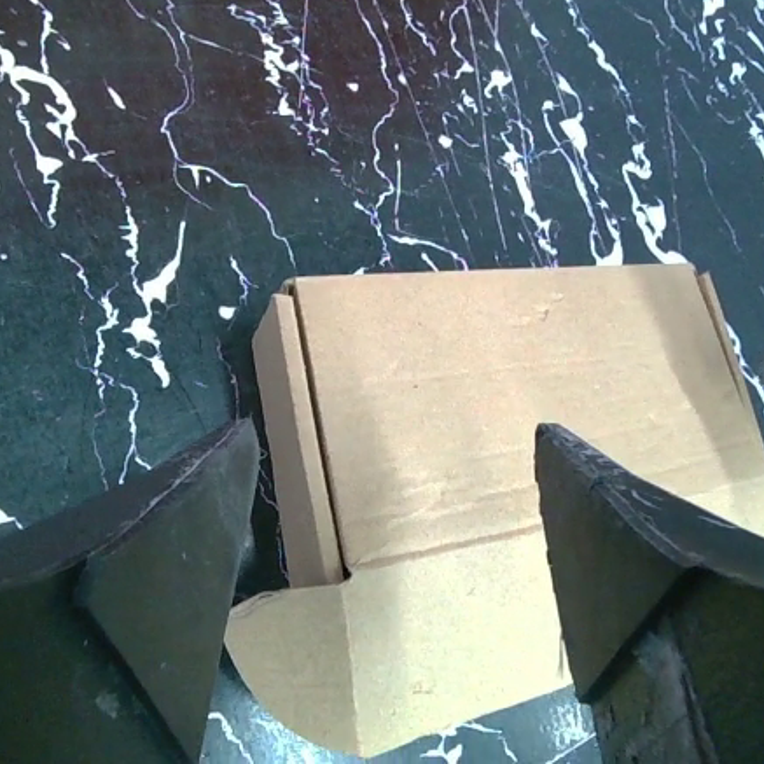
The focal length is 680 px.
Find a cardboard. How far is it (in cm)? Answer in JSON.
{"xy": [408, 387], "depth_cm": 21.4}
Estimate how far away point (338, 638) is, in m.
0.185
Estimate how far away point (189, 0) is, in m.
0.288
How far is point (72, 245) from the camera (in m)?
0.239
